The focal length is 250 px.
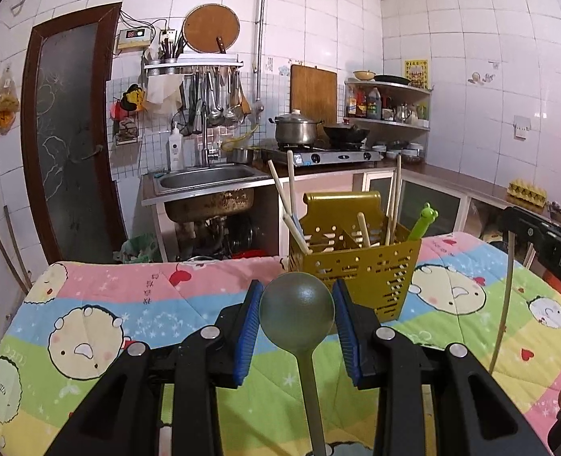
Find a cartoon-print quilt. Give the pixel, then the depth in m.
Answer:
[108, 291], 0.344 m

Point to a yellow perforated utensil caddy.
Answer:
(361,267)

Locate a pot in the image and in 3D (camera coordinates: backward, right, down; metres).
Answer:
(297,131), at (-1.290, 0.088, -0.531)

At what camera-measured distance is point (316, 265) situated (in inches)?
9.88

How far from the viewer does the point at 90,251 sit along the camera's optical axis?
49.55 inches

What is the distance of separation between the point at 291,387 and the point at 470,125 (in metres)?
2.101

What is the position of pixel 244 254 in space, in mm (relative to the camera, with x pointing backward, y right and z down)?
(-1432, -208, 156)

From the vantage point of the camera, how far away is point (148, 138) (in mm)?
1237

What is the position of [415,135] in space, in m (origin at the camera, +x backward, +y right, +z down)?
(-1.837, 1.171, -0.810)

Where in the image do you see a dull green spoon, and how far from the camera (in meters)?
[297,312], 0.107 meters

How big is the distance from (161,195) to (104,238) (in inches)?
31.40

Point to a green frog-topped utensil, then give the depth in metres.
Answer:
[422, 221], 0.255 metres

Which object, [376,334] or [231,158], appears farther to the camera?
[231,158]

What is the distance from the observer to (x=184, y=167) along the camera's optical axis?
4.513 feet

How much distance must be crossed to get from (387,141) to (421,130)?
0.362m

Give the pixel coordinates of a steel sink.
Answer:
(204, 179)

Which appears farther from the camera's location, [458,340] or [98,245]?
[98,245]

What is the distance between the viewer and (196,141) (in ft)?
4.494

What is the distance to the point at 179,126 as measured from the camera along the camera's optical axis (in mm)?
1268

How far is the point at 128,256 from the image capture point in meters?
1.170

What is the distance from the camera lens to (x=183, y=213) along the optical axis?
103.7 centimetres

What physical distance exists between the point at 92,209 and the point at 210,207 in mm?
845

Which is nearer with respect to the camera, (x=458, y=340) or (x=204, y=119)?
(x=458, y=340)
